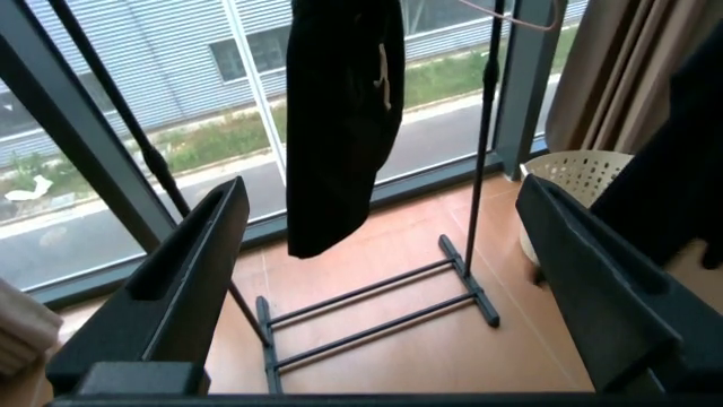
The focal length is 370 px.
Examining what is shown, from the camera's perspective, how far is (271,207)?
63.00 inches

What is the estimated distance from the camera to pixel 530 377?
1.11 m

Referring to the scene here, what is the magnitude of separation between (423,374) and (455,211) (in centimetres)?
72.2

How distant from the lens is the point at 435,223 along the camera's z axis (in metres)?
1.58

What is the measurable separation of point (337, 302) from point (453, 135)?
0.89m

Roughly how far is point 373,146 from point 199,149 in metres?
0.83

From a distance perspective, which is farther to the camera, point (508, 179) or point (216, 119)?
point (508, 179)

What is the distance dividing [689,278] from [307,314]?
4.483 feet

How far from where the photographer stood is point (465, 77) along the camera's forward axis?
1.48m

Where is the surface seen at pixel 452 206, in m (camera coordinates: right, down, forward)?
(0.421, 0.013, 1.644)

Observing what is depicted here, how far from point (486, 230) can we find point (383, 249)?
1.437 ft

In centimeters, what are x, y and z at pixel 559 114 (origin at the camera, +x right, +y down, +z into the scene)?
(84.9, -37.3, 153.8)

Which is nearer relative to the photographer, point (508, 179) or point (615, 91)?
point (615, 91)

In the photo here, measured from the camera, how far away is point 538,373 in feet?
3.68

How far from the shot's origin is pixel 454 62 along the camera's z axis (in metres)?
1.42

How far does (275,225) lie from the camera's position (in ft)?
5.23

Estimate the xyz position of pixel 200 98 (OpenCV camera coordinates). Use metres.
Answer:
(-0.512, -0.339, 1.192)

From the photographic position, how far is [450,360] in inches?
46.33

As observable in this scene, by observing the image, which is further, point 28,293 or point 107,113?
point 28,293

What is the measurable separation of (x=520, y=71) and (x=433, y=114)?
36.4cm

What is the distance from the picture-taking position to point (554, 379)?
1.10 metres
